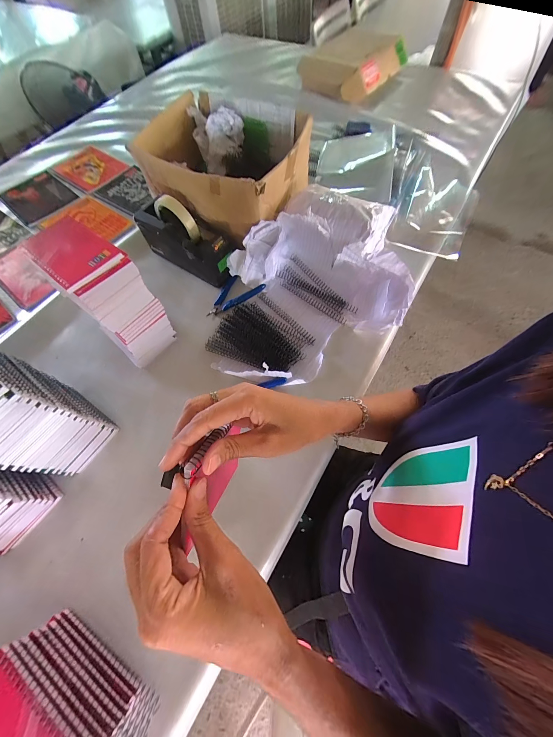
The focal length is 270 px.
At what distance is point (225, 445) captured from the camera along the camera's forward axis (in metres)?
0.211

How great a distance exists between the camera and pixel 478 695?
0.133 meters

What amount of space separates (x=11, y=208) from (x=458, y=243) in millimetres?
1034

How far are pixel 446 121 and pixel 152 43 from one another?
157.7cm

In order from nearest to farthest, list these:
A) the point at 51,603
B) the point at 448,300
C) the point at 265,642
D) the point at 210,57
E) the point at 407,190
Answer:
1. the point at 265,642
2. the point at 51,603
3. the point at 407,190
4. the point at 210,57
5. the point at 448,300

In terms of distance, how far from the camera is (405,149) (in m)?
0.598

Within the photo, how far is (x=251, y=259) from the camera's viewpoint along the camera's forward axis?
502 mm

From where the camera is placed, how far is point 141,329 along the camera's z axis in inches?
16.83

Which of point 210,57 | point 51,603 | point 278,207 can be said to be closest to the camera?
point 51,603

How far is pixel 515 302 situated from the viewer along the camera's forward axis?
1263 millimetres

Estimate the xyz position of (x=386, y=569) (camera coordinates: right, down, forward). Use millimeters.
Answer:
(90, 164, 216)

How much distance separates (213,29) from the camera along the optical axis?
1206 mm

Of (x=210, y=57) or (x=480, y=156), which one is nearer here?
(x=480, y=156)

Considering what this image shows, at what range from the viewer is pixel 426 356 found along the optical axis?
1.272m

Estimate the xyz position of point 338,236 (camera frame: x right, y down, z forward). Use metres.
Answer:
(0.109, -0.233, 0.467)

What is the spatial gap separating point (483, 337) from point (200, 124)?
53.09 inches

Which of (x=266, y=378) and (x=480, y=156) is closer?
(x=266, y=378)

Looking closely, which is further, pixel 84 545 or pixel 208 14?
pixel 208 14

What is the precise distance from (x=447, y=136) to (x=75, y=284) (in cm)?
91.9

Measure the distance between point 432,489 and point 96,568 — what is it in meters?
0.428

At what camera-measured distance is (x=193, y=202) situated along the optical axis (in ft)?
1.612

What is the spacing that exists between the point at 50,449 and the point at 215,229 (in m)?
0.465

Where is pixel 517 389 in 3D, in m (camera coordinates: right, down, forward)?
(0.177, 0.016, 0.196)
